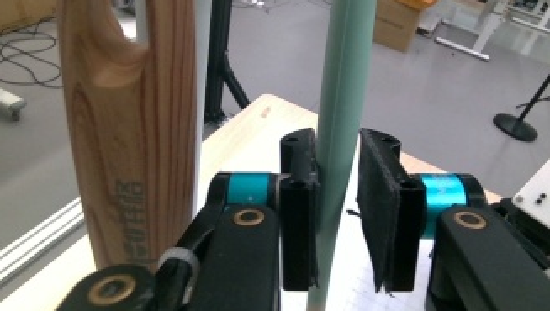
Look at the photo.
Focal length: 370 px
depth of the spot at (424, 24)
Measure in feet. Number only.
Answer: 10.9
depth of the spot at (523, 19)
Measure in feet. Number only.
Answer: 13.9
depth of the spot at (436, 22)
Measure in feet. Number only.
Answer: 11.4
depth of the spot at (222, 74)
Measure in feet. Number only.
Answer: 5.1
depth of the spot at (431, 47)
Measure in feet. Number only.
Answer: 10.0
depth of the spot at (15, 253)
Measure in feet. Number only.
Answer: 3.6
